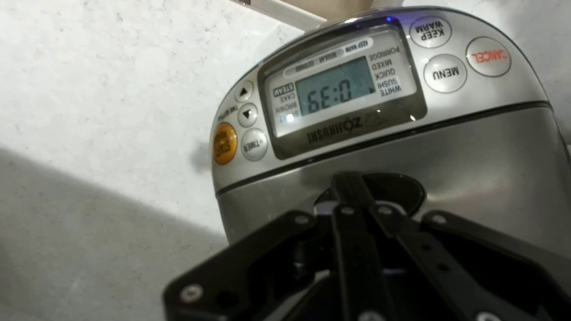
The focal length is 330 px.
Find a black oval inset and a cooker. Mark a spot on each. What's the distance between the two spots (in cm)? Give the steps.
Black oval inset: pixel (399, 189), depth ≈ 16.8 cm
Cooker: pixel (481, 151), depth ≈ 16.1 cm
Offset in the image plane ≈ 4.3 cm
Depth offset = 16.8 - 16.1 = 0.7 cm
Total distance = √(offset in the image plane² + depth offset²) = √(4.3² + 0.7²) = 4.4 cm
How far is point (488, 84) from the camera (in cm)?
16.1
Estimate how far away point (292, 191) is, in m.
0.185
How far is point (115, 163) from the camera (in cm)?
43.3
